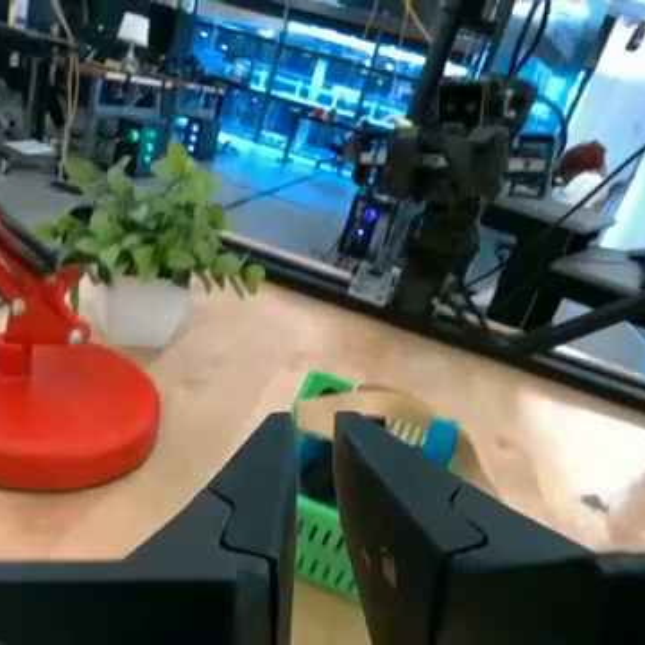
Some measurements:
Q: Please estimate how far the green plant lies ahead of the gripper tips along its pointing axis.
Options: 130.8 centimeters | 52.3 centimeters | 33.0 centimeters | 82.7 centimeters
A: 33.0 centimeters
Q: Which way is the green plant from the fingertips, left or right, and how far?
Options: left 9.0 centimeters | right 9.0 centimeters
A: left 9.0 centimeters
